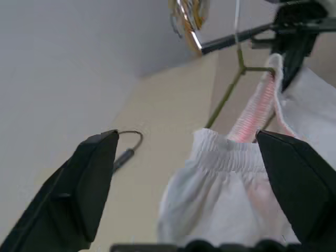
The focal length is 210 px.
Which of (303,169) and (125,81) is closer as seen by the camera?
(303,169)

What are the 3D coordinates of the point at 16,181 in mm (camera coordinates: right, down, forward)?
(-356, 129, 482)

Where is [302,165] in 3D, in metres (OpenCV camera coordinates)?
(0.047, 0.013, 0.071)

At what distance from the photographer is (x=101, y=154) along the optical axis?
0.261ft

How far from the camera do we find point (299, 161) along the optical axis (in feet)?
0.237

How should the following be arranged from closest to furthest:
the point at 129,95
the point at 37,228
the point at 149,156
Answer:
the point at 37,228 → the point at 149,156 → the point at 129,95

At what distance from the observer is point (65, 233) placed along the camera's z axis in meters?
0.064

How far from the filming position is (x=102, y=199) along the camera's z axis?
0.263 feet

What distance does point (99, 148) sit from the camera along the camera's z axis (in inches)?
3.09

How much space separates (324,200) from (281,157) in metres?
0.024

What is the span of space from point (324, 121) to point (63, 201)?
0.347 m

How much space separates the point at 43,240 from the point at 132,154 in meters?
0.476

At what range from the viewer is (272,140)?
9.2 cm

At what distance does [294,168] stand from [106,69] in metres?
0.805

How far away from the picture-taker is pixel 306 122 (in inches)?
11.76

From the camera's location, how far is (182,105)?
57.4 cm

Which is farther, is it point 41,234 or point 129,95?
point 129,95
